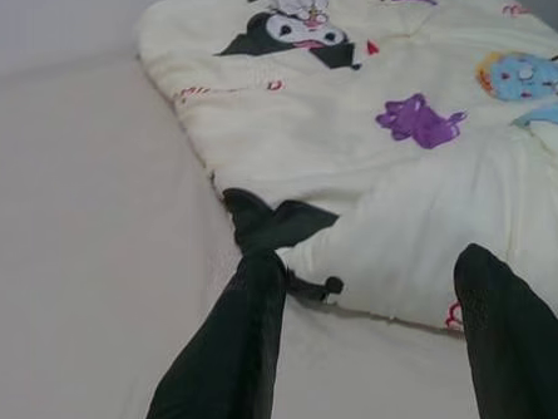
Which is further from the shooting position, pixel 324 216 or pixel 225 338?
pixel 324 216

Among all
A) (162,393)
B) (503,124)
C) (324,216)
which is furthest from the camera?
(503,124)

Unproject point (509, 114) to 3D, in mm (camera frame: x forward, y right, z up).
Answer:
(603, 286, 117)

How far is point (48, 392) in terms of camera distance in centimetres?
45.0

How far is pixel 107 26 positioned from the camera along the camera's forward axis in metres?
0.84

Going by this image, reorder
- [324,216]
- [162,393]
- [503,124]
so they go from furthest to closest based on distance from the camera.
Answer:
1. [503,124]
2. [324,216]
3. [162,393]

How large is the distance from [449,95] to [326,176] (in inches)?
9.07

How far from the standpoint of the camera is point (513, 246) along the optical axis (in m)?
0.39

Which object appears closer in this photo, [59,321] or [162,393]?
[162,393]

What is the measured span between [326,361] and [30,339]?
26.8 centimetres

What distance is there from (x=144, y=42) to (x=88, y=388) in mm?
529

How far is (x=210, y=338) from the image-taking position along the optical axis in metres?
0.08

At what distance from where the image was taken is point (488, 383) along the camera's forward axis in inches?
3.22

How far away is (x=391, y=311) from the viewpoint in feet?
1.45

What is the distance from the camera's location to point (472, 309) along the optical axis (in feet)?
0.31

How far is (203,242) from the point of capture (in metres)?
0.55

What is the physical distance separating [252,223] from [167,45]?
1.260ft

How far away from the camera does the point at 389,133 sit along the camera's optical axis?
58.3 cm

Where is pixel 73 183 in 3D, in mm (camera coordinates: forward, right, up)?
(640, -245, 32)

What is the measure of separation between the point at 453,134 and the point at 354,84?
150 mm

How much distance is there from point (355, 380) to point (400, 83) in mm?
398

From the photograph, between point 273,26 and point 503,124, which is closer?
point 503,124

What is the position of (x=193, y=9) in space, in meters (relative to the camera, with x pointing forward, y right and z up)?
(0.794, -0.131, 0.310)
